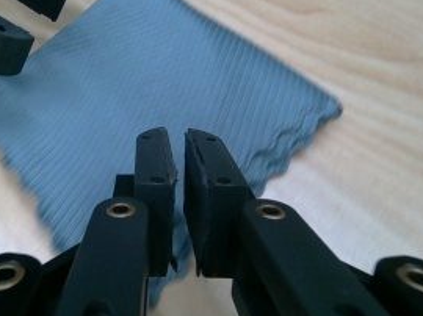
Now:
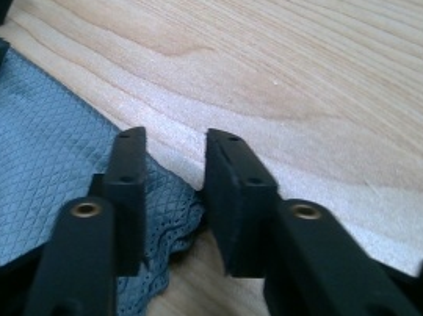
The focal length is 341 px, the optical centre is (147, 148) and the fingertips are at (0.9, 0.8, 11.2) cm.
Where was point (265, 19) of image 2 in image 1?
out of view
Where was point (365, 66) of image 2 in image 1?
out of view
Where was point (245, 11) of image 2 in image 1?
out of view
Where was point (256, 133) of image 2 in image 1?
[371, 68]
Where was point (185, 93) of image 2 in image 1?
[312, 36]
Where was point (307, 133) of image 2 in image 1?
[413, 71]
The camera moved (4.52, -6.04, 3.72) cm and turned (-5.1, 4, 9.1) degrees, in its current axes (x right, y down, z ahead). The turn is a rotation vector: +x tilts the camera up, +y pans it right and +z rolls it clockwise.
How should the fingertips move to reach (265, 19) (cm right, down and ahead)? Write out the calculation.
Same point in image 1: out of view, so can't triangulate
Depth ≈ 14.2 cm
Right of the camera = (x - centre x) * depth / focal length = (265 - 147) * 14.2 / 341 = 4.9 cm
Down from the camera = (y - centre y) * depth / focal length = (19 - 148) * 14.2 / 341 = -5.4 cm
From the fingertips = (right, down, depth) - fingertips = (4.9, -5.4, 14.2) - (0.9, 0.8, 11.2) = (4.0, -6.2, 3.0) cm
Between the fingers? no
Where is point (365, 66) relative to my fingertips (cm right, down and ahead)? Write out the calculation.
Same point in image 1: out of view, so can't triangulate
Depth ≈ 12.6 cm
Right of the camera ≈ 8.2 cm
Down from the camera ≈ -3.1 cm
From the fingertips = (right, down, depth) - fingertips = (8.2, -3.1, 12.6) - (0.9, 0.8, 11.2) = (7.3, -3.9, 1.4) cm
Between the fingers? no
